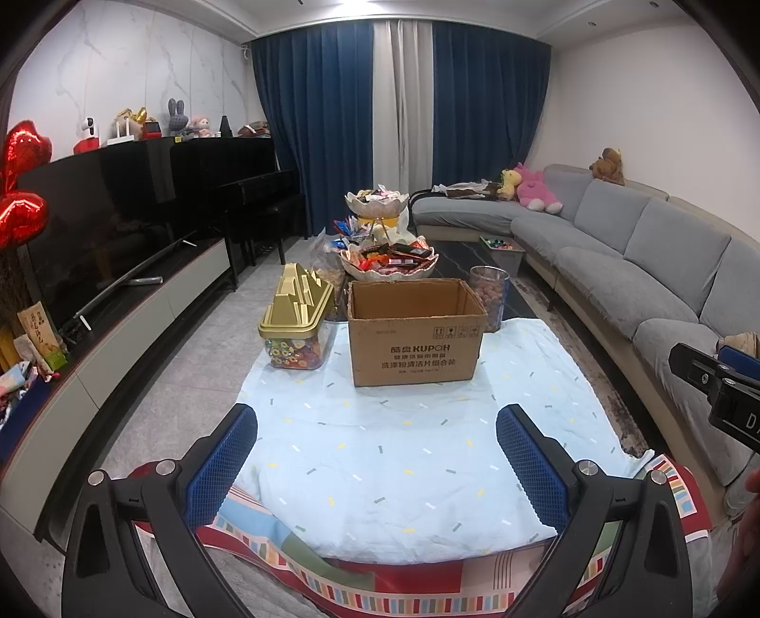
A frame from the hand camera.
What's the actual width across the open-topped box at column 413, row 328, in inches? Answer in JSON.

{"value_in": 9.1}

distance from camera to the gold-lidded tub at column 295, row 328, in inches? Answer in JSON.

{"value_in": 21.2}

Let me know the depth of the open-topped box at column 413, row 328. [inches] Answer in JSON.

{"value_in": 18.7}

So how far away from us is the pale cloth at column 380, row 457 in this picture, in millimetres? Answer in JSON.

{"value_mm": 418}

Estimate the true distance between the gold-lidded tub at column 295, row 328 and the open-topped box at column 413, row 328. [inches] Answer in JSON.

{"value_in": 8.8}

